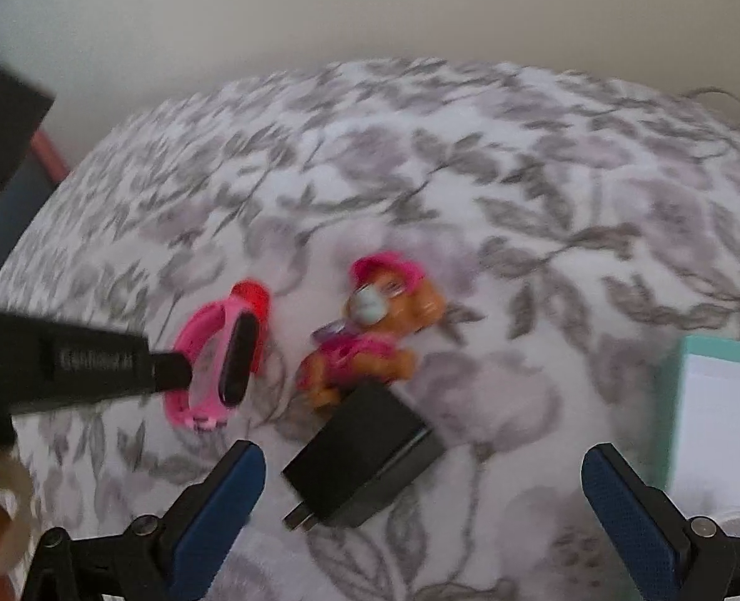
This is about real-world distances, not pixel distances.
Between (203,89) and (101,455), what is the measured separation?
564mm

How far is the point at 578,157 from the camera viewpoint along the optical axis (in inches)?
8.57

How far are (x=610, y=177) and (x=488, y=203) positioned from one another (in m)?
0.085

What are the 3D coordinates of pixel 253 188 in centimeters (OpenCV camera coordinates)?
(-9.0, -8.6, 27.7)

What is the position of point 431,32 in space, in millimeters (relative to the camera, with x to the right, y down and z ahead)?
(58, -305, 354)

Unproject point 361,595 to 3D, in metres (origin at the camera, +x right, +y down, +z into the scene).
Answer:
(-0.007, 0.115, 0.119)

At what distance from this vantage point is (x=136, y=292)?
260mm

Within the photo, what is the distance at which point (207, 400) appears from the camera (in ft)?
0.492

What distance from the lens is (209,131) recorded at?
0.395 metres

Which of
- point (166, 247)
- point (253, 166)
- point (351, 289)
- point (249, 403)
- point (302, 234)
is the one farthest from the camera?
point (253, 166)

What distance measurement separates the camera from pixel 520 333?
0.537 feet

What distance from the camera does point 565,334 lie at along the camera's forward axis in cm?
15.6

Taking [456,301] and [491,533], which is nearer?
[491,533]

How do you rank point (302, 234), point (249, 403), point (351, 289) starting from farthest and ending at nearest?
point (302, 234), point (351, 289), point (249, 403)

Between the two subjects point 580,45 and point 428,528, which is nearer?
point 428,528

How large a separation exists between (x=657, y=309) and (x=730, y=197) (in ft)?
0.438

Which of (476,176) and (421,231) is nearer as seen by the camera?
(421,231)

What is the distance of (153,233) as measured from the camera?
0.282 meters

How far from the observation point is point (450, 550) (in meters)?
0.122

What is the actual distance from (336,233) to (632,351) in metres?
0.165

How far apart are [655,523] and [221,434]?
0.183 m

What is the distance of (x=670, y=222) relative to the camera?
0.172 metres

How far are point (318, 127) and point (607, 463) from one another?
0.318m
